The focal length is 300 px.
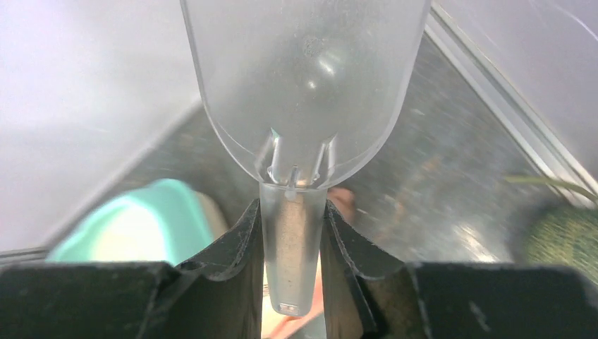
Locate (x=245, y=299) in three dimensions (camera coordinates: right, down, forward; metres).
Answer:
(-0.012, 0.030, 0.069)

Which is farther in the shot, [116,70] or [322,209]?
[116,70]

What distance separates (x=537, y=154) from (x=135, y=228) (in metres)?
0.622

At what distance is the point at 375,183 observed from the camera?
493 mm

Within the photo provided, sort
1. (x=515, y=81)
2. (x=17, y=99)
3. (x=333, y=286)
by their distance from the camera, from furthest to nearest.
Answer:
(x=17, y=99) > (x=515, y=81) > (x=333, y=286)

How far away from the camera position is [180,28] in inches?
20.05

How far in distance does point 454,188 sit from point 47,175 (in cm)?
80.8

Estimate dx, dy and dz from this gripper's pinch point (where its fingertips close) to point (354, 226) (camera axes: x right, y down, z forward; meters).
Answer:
(0.095, 0.075, 0.351)

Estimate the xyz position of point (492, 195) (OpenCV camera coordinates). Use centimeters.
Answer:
(27.3, 3.5, 42.2)

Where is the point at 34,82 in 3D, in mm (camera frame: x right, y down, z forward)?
(-413, -136, 471)

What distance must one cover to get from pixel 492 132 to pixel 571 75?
4.87 inches

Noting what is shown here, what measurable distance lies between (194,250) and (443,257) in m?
0.378

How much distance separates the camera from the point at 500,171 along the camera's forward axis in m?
0.421

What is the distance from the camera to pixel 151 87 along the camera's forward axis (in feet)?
1.920

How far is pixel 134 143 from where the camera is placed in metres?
0.704

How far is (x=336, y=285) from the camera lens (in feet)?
0.260

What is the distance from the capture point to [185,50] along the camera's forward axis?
0.550 m

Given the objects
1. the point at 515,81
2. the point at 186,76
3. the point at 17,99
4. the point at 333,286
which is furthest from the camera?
the point at 186,76

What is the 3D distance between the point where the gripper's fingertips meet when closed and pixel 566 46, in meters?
0.333

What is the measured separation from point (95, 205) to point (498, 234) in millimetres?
893

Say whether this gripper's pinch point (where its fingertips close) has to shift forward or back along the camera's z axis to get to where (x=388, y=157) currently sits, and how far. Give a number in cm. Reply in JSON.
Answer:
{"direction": "forward", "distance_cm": 33.9}

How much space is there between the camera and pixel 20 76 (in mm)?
453

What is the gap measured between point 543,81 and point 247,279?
0.444 metres

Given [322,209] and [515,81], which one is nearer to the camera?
[322,209]

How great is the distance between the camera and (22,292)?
0.032 metres

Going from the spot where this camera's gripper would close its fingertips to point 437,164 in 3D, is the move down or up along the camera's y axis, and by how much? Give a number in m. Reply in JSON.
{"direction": "up", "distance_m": 0.026}
